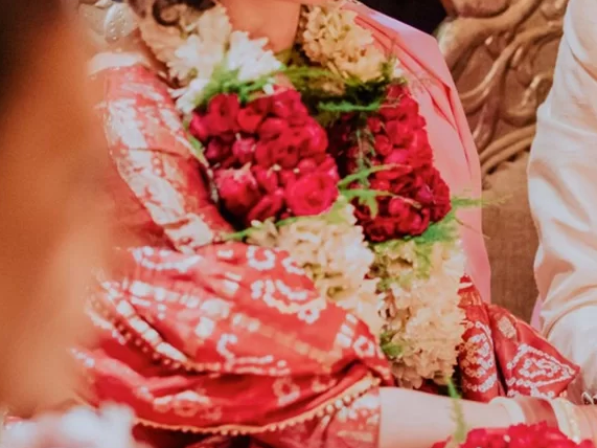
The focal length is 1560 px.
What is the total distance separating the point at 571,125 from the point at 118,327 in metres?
0.88

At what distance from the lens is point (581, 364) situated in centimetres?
231

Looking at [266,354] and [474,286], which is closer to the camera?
[266,354]

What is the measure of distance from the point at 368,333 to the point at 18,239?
0.54 meters

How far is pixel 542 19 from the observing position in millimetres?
2791

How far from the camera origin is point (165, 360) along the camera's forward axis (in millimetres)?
1899

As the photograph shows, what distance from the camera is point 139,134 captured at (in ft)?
6.35

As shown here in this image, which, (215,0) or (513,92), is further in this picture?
(513,92)

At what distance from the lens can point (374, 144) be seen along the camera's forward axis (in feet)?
6.73

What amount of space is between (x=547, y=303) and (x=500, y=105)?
493mm

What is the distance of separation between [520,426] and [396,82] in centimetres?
52

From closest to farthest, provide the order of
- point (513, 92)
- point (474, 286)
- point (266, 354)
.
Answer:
point (266, 354)
point (474, 286)
point (513, 92)

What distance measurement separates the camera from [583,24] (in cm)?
244

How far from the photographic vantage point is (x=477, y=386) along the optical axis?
2149 mm

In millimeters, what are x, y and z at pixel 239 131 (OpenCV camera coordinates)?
(-72, -115, 1945)

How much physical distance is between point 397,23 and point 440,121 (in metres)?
0.18

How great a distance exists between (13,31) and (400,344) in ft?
2.54

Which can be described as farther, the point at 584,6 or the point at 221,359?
the point at 584,6

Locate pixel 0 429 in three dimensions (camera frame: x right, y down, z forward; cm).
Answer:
(-41, 29, 225)

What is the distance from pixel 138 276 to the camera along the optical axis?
6.24ft

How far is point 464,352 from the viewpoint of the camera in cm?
215

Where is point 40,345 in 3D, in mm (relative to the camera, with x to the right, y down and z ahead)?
(-296, 140, 1846)

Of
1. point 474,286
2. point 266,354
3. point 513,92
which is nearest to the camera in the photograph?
point 266,354
